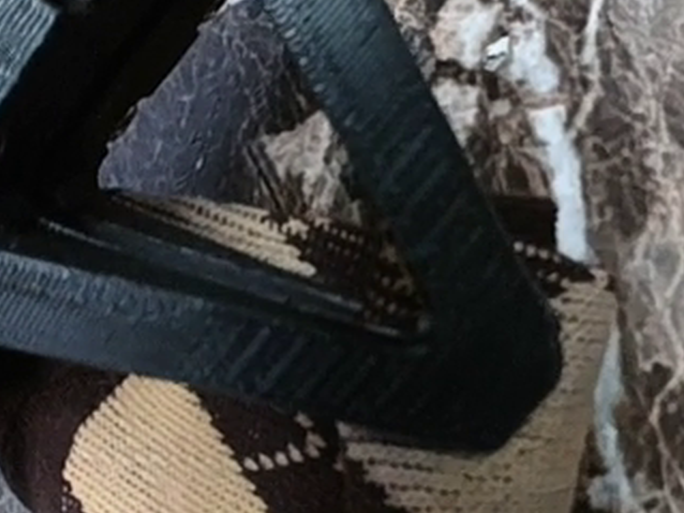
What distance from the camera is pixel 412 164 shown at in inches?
2.71

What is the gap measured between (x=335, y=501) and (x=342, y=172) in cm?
5.2

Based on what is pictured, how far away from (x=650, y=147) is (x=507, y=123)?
0.072 feet

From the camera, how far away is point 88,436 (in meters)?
0.120

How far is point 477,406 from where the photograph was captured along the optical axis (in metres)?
0.076

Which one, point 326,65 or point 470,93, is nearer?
point 326,65

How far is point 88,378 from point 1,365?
0.025 m

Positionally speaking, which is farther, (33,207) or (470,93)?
(470,93)

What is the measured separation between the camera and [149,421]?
0.382 ft

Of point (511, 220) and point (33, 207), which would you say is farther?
point (511, 220)

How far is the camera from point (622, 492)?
9.0 centimetres

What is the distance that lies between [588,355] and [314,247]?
0.036 m

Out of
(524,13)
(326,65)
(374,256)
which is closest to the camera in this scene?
(326,65)

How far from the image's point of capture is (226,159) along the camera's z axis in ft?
0.446

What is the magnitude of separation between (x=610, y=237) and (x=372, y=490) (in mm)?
47

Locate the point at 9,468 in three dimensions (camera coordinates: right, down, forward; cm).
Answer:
(-6.7, 4.1, 13.3)

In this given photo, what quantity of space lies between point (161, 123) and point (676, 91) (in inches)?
3.91

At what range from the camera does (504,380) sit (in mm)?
76

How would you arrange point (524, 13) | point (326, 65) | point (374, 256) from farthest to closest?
point (524, 13), point (374, 256), point (326, 65)

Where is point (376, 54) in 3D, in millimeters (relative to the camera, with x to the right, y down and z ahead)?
(3, -18, 64)

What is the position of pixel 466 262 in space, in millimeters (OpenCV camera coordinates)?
(12, 1, 72)

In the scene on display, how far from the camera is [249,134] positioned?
0.438ft

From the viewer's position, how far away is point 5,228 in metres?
0.068
